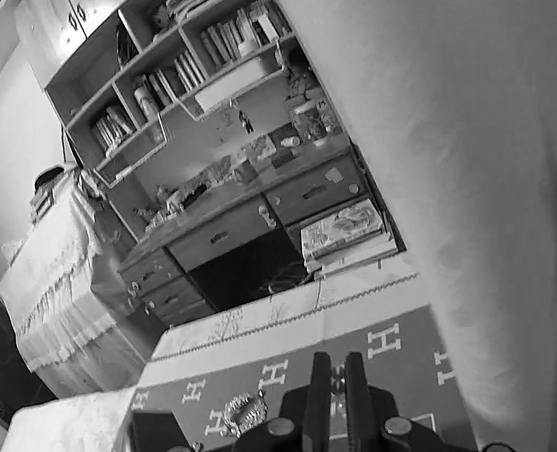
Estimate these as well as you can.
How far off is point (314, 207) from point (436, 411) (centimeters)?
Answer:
93.3 cm
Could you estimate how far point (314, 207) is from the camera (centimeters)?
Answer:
116.7 cm
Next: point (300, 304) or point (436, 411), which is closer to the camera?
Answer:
Point (436, 411)
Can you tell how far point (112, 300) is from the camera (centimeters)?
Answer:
148.0 cm
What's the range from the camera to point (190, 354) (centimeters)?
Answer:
62.7 cm
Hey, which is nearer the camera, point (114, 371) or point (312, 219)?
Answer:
Point (312, 219)
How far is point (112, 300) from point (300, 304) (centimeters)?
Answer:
128.5 cm
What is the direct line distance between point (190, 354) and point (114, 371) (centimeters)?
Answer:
141.3 cm
